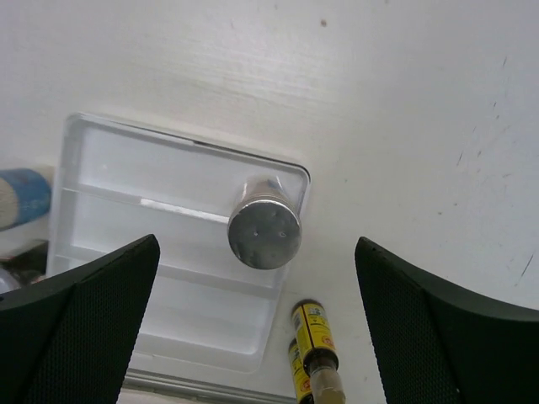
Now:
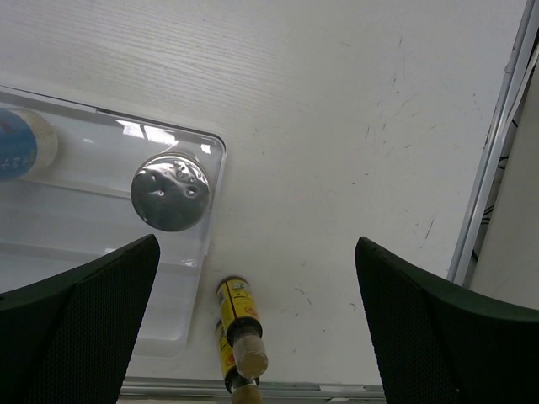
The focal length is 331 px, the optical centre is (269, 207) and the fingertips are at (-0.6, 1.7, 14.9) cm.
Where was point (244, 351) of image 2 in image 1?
[322, 386]
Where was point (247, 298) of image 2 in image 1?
[323, 326]
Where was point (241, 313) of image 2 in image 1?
[318, 343]
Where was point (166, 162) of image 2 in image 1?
[261, 206]
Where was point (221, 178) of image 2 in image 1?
[305, 206]
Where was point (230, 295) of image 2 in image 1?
[306, 320]
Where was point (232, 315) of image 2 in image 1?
[308, 343]
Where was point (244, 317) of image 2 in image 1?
[321, 348]
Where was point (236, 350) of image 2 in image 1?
[313, 382]
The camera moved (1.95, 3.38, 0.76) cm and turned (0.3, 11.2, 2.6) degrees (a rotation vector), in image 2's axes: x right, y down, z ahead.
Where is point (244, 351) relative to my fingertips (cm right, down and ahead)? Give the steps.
Match in image 1: (322, 386)
Lens distortion: small
Corrected for the turn = (322, 386) rotated by (-0.3, -11.2, -2.6) degrees = (265, 385)
Shift in y = 385 - 351 = 34 px
Pixels from centre = 385 - 207 = 178 px
Depth = (focal length * move down - pixels from centre * move ahead) / shift = (331 * 3.38 - 178 * 0.76) / 34 = (1118.78 - 135.28) / 34 = 983.5 / 34 = 28.9 cm
Right of the camera ≈ -2.2 cm
Down from the camera ≈ 12.8 cm
From the fingertips = (right, down, depth) - fingertips = (-2.2, 12.8, 28.9) - (-0.6, 1.7, 14.9) = (-1.6, 11.1, 14.0) cm
Between the fingers? no
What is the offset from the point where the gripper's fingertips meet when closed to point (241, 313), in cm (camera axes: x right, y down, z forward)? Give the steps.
Match in image 1: (318, 343)
Lens distortion: small
Corrected for the turn = (318, 343) rotated by (-0.3, -11.2, -2.6) degrees = (259, 343)
Shift in y = 343 - 313 = 30 px
Pixels from centre = 343 - 207 = 136 px
Depth = (focal length * move down - pixels from centre * move ahead) / shift = (331 * 3.38 - 136 * 0.76) / 30 = (1118.78 - 103.36) / 30 = 1015.42 / 30 = 33.8 cm
Right of the camera = (x - centre x) * depth / focal length = (241 - 269) * 33.8 / 331 = -2.9 cm
Down from the camera = (y - centre y) * depth / focal length = (313 - 207) * 33.8 / 331 = 10.8 cm
From the fingertips = (right, down, depth) - fingertips = (-2.9, 10.8, 33.8) - (-0.6, 1.7, 14.9) = (-2.3, 9.1, 18.9) cm
Between the fingers? no
